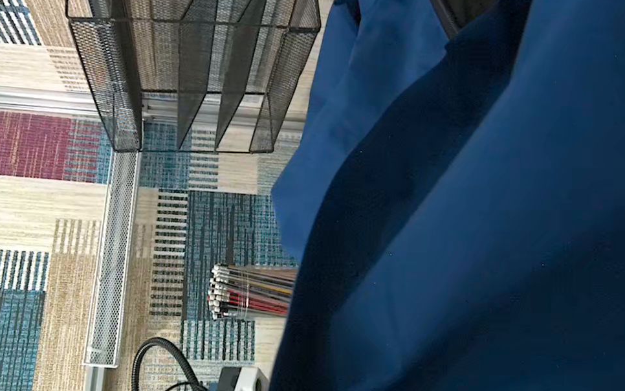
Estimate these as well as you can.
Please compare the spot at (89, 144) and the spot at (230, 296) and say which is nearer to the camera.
Looks like the spot at (230, 296).

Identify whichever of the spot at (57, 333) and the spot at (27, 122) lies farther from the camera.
The spot at (27, 122) is further away.

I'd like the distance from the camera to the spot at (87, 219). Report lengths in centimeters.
81.6 centimeters, roughly.

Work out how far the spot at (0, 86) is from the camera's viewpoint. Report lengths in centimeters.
It's about 82.4 centimeters away.

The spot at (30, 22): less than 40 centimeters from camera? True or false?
false

